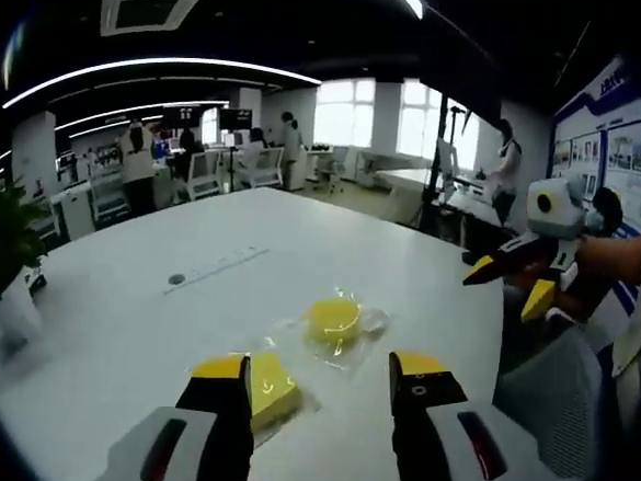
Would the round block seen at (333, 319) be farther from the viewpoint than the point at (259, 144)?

nope

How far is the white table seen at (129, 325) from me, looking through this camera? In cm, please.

around 28.6 cm

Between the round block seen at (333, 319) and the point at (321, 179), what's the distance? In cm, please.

around 481.3 cm

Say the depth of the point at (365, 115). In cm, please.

around 464.0 cm

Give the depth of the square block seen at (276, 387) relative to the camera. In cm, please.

around 21.2 cm

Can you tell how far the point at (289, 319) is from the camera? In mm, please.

around 369 mm

